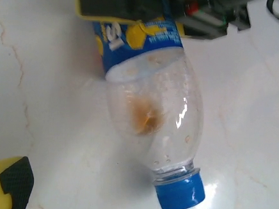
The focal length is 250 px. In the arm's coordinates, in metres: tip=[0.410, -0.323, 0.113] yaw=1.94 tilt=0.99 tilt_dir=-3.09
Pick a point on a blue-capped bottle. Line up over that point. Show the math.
Blue-capped bottle: at (155, 114)
Spot straight below the gripper: (98, 184)
Gap right in the image ~ 0.018 m
Gap up in the image ~ 0.035 m
Image right, in the arm's axes = (cos(yaw), sin(yaw)) = (cos(1.94), sin(1.94)) = (-0.361, 0.933)
Image up, in the arm's axes = (-sin(yaw), cos(yaw)) = (-0.933, -0.361)
Move = gap right * image right + gap up * image up = 0.018 * (-0.361, 0.933) + 0.035 * (-0.933, -0.361) = (-0.039, 0.004) m
Goal = tip + move = (0.410, -0.323) + (-0.039, 0.004) = (0.371, -0.319) m
Length of the move = sqrt((-0.039)**2 + 0.004**2) = 0.039 m
Lined up before the move (within 0.02 m)? 0.039 >= 0.02, so no
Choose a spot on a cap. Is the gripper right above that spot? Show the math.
Cap: at (180, 194)
Spot straight below the gripper: (98, 184)
Gap right in the image ~ 0.041 m
Gap up in the image ~ -0.007 m
Image right, in the arm's axes = (cos(yaw), sin(yaw)) = (cos(1.94), sin(1.94)) = (-0.361, 0.933)
Image up, in the arm's axes = (-sin(yaw), cos(yaw)) = (-0.933, -0.361)
Move = gap right * image right + gap up * image up = 0.041 * (-0.361, 0.933) + (-0.007) * (-0.933, -0.361) = (-0.008, 0.041) m
Goal = tip + move = (0.410, -0.323) + (-0.008, 0.041) = (0.402, -0.282) m
Length of the move = sqrt((-0.008)**2 + 0.041**2) = 0.042 m
Lined up (within 0.02 m)? 0.042 >= 0.02, so no
